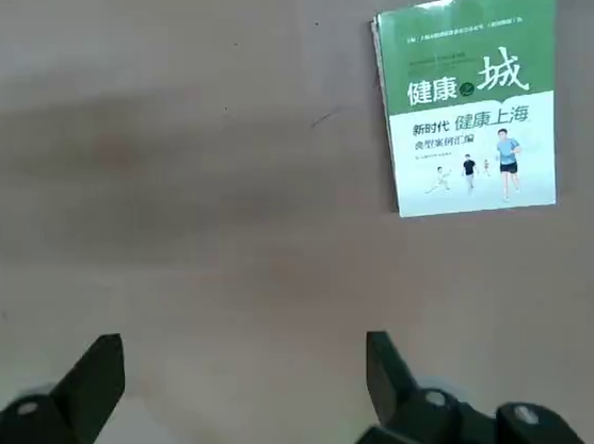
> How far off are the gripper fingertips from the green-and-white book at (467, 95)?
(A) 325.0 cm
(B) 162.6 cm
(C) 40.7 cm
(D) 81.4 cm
(C) 40.7 cm
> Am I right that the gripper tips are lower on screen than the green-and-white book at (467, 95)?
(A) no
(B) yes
(B) yes
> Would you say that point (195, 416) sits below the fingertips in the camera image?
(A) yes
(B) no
(A) yes
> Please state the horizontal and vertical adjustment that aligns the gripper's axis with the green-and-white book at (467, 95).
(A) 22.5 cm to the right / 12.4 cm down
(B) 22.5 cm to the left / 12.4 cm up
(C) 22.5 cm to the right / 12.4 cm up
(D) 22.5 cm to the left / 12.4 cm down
(C) 22.5 cm to the right / 12.4 cm up
